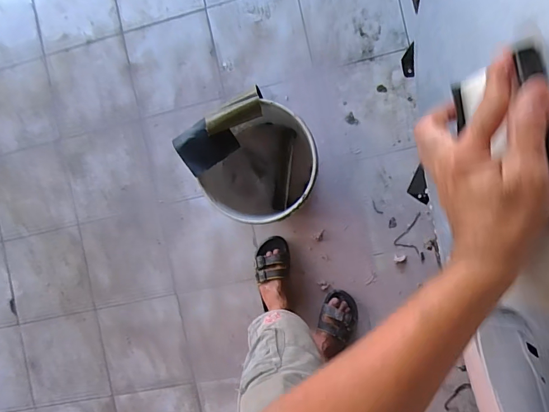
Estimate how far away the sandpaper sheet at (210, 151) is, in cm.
97.1
